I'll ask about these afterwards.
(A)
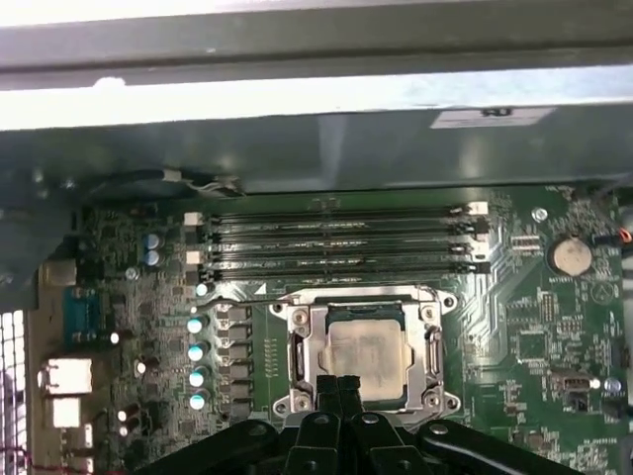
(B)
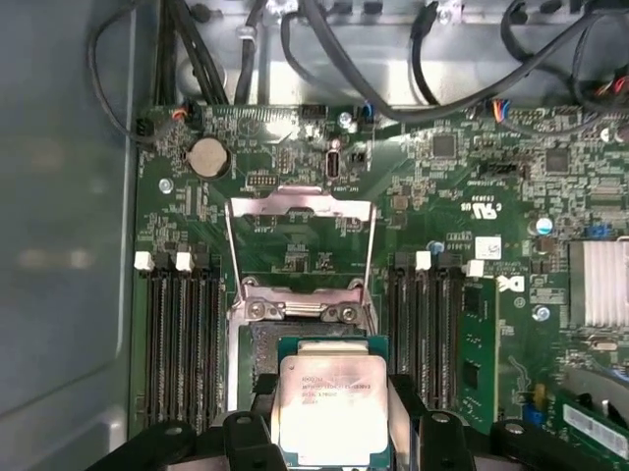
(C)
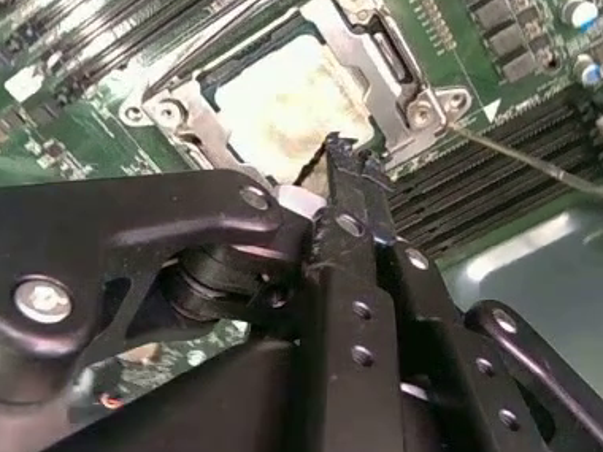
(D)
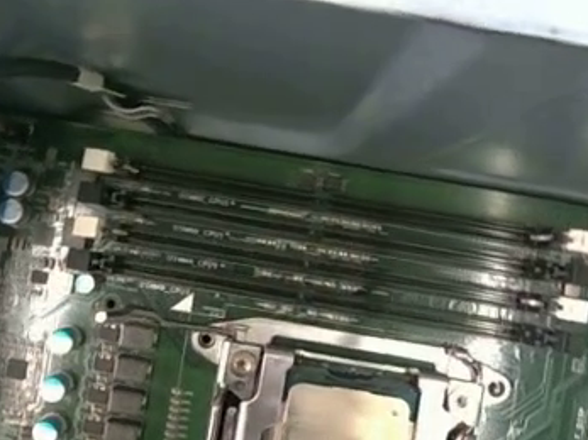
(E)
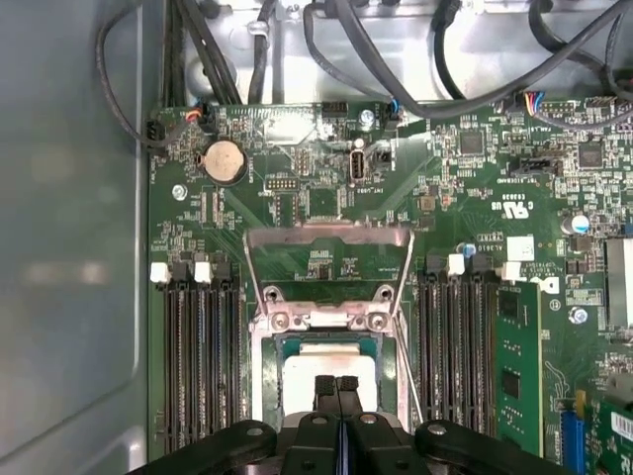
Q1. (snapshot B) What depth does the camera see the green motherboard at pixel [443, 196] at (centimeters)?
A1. 20 centimeters

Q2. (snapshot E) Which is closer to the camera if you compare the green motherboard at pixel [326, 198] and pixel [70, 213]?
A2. pixel [70, 213]

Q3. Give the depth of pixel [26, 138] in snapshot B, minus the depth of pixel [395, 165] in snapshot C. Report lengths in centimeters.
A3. -9 centimeters

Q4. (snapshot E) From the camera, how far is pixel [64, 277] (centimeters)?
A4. 14 centimeters

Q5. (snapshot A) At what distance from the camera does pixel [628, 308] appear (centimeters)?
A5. 22 centimeters

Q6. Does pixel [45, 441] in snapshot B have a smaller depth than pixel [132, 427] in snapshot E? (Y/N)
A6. Y

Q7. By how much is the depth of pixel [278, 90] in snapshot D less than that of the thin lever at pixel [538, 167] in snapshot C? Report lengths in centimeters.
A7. 7 centimeters

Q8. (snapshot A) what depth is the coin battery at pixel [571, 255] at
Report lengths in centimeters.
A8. 21 centimeters

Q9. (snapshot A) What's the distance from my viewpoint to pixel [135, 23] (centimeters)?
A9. 7 centimeters

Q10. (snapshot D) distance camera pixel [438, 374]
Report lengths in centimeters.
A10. 21 centimeters

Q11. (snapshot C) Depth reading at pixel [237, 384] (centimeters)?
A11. 8 centimeters

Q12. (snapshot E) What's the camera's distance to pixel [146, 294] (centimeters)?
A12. 19 centimeters

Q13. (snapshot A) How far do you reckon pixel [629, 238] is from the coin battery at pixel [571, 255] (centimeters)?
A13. 3 centimeters

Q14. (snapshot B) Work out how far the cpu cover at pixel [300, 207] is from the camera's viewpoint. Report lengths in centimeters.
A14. 20 centimeters

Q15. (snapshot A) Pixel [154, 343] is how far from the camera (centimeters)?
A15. 22 centimeters

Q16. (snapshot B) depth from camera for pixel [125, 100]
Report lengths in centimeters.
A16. 20 centimeters

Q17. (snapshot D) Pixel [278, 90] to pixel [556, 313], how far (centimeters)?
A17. 11 centimeters

